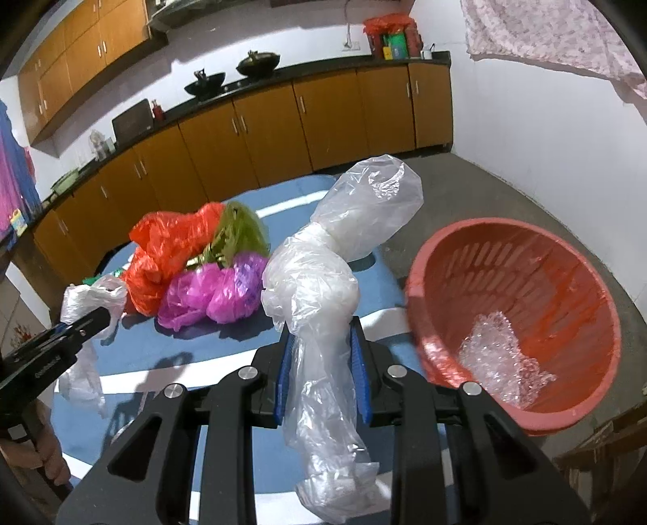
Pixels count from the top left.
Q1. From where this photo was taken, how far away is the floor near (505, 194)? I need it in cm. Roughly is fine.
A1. It's about 116 centimetres away.

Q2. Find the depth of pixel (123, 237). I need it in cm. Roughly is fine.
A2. 152 centimetres, roughly.

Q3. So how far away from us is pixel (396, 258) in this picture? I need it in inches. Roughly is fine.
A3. Its depth is about 38 inches.

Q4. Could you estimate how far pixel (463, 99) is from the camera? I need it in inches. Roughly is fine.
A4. 50 inches from the camera.

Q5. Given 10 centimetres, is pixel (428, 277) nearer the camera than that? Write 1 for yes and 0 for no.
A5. 0

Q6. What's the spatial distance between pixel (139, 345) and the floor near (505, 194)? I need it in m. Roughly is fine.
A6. approx 1.68 metres

